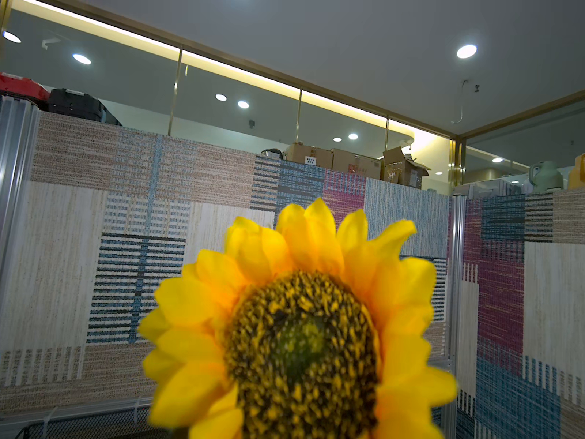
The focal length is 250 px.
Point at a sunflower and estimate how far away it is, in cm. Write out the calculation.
Location: (285, 328)
Edge pixels: (144, 318), (431, 318)
Size in the image = 431 − 144 = 287 px
Real size ≈ 8.8 cm
Distance from the camera = focal length × real size / size in the image = 250 × 8.8 / 287 = 7.7 cm
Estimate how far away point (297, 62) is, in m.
2.026
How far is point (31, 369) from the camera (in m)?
0.462
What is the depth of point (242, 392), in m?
0.068
